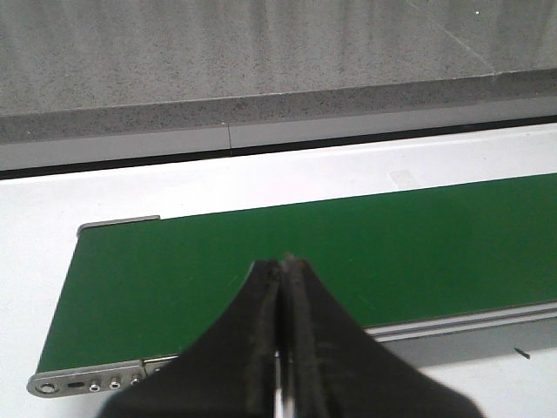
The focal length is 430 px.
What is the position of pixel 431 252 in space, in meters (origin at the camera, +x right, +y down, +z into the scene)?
(0.135, 0.056, 0.382)

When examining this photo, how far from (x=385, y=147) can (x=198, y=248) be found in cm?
35.6

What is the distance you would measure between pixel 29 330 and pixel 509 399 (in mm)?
430

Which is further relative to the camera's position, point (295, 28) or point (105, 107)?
point (295, 28)

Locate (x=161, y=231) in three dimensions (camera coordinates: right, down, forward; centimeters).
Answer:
(-11.4, 4.0, 41.5)

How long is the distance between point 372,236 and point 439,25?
53.6cm

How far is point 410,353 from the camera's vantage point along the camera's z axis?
38.0 centimetres

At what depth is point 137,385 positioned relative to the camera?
0.198ft

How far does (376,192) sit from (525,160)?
0.228 metres

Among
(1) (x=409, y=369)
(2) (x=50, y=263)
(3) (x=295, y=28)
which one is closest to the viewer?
(1) (x=409, y=369)

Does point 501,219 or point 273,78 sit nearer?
point 501,219

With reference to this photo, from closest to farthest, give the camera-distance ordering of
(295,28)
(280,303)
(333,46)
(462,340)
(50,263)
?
(280,303) → (462,340) → (50,263) → (333,46) → (295,28)

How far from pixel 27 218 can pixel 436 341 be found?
19.19 inches

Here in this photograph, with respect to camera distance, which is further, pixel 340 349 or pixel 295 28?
pixel 295 28

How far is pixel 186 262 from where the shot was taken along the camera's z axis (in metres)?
0.383

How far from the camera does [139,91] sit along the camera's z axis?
0.583 meters

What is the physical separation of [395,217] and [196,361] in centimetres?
37.5

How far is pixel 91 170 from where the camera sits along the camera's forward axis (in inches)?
24.01

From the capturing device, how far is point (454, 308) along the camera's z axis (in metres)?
0.335

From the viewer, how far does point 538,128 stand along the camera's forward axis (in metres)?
0.670

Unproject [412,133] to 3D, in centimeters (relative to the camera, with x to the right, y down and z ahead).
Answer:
(20.2, -8.5, 65.3)

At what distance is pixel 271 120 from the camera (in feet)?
1.957

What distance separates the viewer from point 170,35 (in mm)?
752
